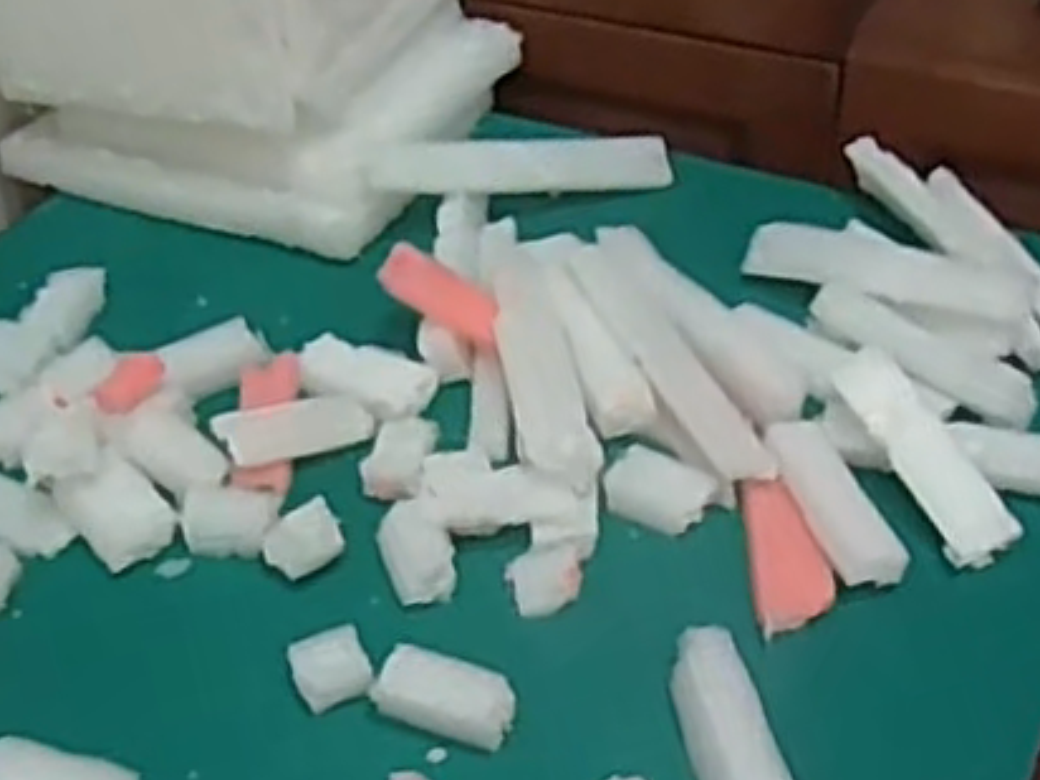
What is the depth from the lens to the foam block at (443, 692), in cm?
55.8
